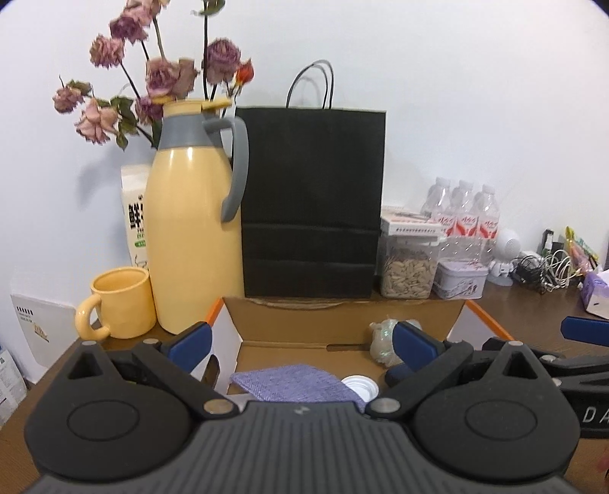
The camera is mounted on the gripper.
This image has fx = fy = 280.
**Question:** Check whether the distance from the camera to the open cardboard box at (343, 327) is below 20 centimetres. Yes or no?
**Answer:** No

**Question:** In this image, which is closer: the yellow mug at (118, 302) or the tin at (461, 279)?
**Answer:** The yellow mug

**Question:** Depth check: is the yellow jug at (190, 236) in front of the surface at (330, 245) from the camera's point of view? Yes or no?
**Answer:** Yes

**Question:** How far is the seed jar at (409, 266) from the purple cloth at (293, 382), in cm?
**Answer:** 31.7 centimetres

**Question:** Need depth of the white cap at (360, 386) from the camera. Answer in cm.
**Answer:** 26.7 centimetres

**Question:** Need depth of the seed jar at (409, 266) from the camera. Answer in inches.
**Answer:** 19.0 inches

